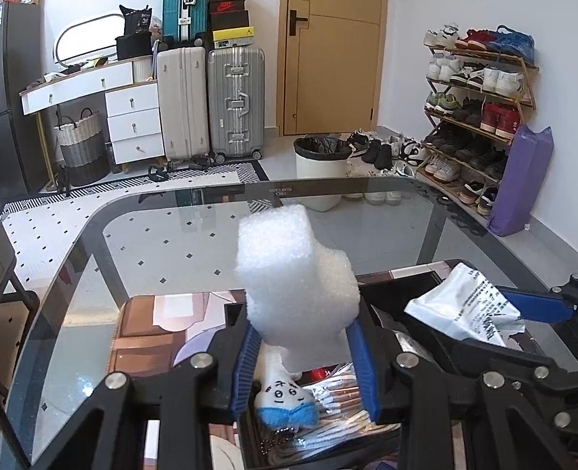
[request] Tell me: the spot at pixel (149, 404) or the spot at pixel (396, 152), which is nearer the camera? Return JSON.
[reply] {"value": "spot at pixel (149, 404)"}
[request] Tell me: the spot at pixel (235, 4) or the spot at pixel (315, 115), which is nearer the camera? Return JSON.
[reply] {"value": "spot at pixel (235, 4)"}
[request] Tell me: the spot at pixel (198, 223) or the spot at pixel (258, 118), which is nearer the camera? Return JSON.
[reply] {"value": "spot at pixel (198, 223)"}
[request] What distance separates the spot at pixel (404, 167) from the camera? Measure in cm. Return JSON.
[reply] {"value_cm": 144}
[request] Taking depth into account, what's the distance between the spot at pixel (396, 152) and the spot at pixel (149, 404)? Measure in cm. Return JSON.
[reply] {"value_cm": 210}
[request] How far would I have to move to get from the spot at pixel (315, 115) to the spot at pixel (235, 4) in a straight line? Measure in cm. Return JSON.
[reply] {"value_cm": 117}
